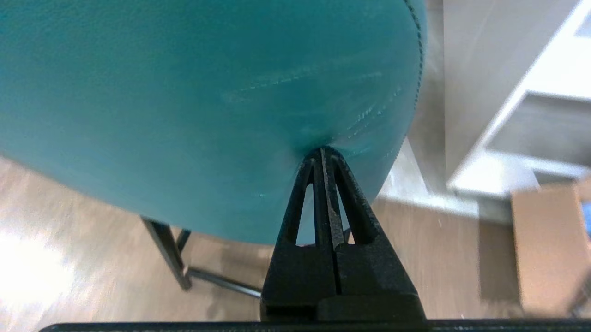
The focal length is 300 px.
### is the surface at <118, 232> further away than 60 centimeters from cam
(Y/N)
Y.

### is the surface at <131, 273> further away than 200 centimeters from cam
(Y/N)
N.

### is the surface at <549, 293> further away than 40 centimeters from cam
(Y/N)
Y.

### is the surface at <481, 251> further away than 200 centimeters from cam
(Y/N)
N.

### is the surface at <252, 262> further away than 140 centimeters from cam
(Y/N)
N.

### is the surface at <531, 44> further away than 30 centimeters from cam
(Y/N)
Y.

